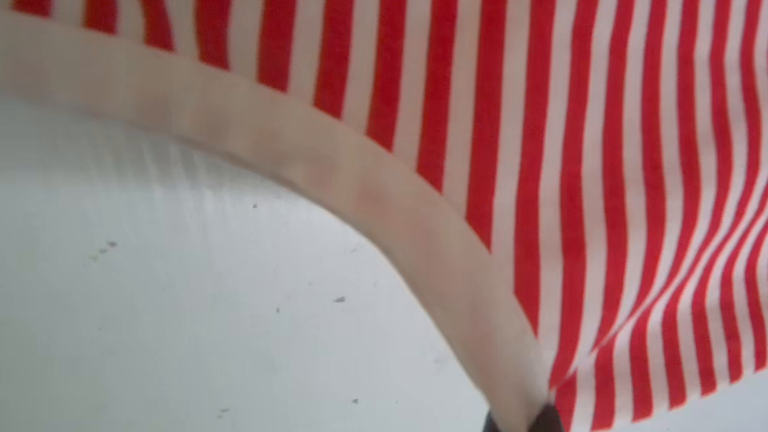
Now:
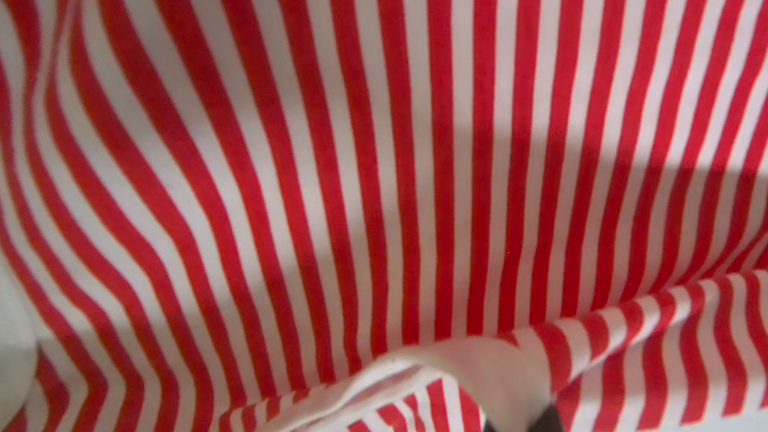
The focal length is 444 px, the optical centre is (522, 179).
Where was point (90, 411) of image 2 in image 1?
out of view
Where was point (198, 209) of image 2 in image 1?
out of view
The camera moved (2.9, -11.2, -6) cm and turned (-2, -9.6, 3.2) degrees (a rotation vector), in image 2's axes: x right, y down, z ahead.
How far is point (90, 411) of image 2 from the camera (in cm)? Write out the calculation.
In image 1: out of view, so can't triangulate
Depth by eye ≈ 13.3 cm
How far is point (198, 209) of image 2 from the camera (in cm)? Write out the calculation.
In image 1: out of view, so can't triangulate
Depth by eye ≈ 11.2 cm
